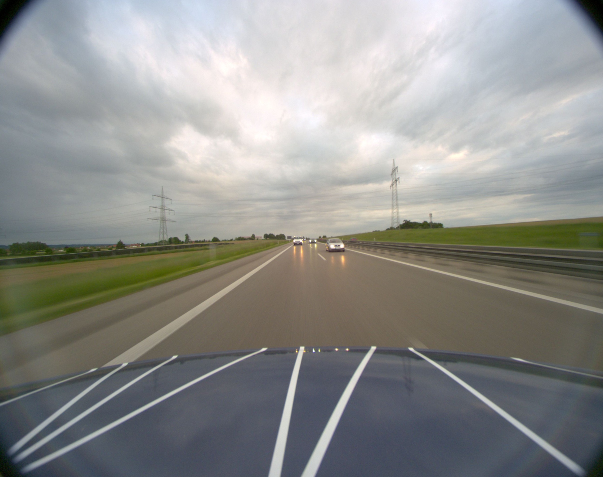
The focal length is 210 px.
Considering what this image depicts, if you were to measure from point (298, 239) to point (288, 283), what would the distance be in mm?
40519

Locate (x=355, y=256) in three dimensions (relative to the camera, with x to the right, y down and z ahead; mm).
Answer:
(4362, 1253, 17476)

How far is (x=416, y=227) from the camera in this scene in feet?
222

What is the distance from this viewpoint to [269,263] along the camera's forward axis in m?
14.5

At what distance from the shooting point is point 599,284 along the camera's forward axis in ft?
15.6

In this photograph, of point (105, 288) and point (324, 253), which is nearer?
point (105, 288)

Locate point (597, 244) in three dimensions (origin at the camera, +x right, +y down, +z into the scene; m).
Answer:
(25.97, 0.30, 18.68)

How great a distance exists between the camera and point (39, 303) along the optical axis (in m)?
6.02

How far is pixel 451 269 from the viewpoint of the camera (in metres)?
9.93

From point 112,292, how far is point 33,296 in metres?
2.24

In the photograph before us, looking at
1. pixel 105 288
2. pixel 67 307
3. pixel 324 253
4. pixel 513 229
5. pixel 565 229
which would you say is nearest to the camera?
pixel 67 307

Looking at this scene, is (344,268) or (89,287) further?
(344,268)

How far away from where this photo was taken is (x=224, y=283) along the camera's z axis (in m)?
8.35

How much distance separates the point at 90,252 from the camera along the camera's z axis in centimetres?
6356

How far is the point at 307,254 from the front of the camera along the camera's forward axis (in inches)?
836

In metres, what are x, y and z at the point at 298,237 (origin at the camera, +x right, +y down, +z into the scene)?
(-0.97, -0.76, 50.79)

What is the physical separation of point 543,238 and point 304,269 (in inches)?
1135

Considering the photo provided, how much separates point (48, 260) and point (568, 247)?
109826 mm

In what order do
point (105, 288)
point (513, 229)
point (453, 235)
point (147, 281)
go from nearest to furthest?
1. point (105, 288)
2. point (147, 281)
3. point (513, 229)
4. point (453, 235)

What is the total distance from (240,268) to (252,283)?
4.76 metres

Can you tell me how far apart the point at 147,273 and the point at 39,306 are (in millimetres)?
6088

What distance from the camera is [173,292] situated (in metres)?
7.11
